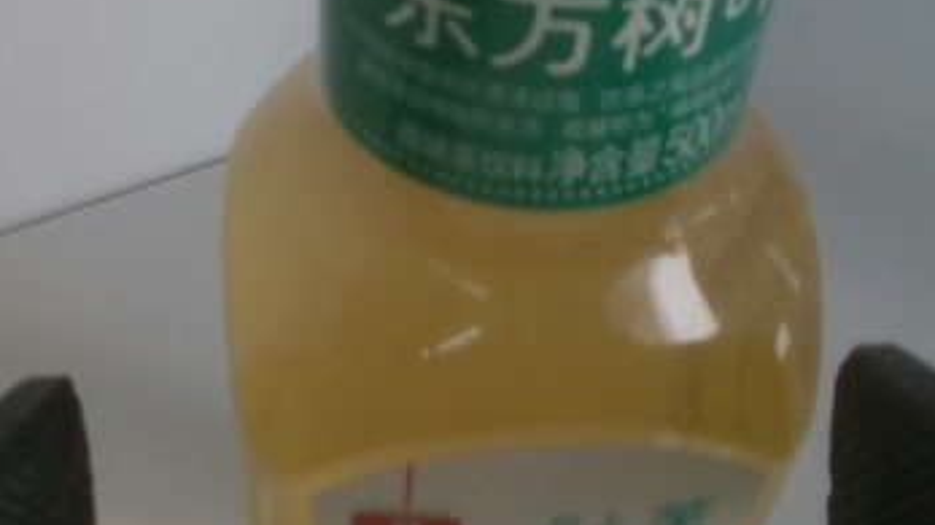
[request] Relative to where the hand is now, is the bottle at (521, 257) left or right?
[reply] I'd say right.
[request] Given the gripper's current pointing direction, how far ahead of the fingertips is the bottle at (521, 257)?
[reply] Estimated 17 cm.
